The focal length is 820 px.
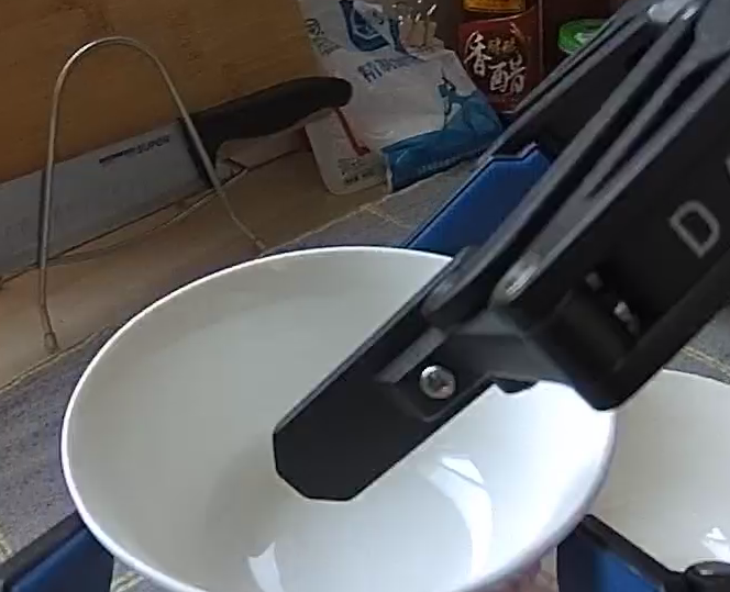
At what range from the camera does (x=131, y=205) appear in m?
0.452

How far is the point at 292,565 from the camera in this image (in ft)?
0.547

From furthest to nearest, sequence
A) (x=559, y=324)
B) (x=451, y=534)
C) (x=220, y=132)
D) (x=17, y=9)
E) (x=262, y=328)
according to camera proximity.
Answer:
(x=220, y=132) > (x=17, y=9) > (x=262, y=328) > (x=451, y=534) > (x=559, y=324)

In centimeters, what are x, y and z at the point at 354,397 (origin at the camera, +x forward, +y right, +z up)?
(11.3, -0.1, -1.4)

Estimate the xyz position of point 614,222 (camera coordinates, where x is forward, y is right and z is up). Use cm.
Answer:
(8.1, 2.5, 0.8)

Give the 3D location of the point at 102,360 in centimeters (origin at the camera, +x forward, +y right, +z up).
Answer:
(16.6, -5.5, -1.3)

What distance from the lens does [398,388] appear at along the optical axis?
110 millimetres

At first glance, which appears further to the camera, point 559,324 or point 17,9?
point 17,9

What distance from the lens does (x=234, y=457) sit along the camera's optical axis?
18.2 centimetres

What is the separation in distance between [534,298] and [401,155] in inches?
19.01

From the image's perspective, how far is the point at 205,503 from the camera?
17.0 cm

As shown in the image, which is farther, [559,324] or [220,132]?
[220,132]

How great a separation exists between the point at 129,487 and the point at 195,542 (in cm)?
1.9

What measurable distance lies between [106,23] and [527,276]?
42.2 centimetres

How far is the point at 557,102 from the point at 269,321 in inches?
3.38

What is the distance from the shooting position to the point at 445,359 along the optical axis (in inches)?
4.24

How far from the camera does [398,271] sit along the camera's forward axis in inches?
7.51

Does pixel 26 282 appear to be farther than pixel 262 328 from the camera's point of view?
Yes

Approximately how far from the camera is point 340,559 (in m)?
0.167

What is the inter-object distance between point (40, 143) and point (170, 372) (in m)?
0.289

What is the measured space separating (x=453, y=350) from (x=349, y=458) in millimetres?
24

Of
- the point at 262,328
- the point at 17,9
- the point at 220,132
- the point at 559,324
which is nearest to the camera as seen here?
the point at 559,324

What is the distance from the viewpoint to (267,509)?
0.179m
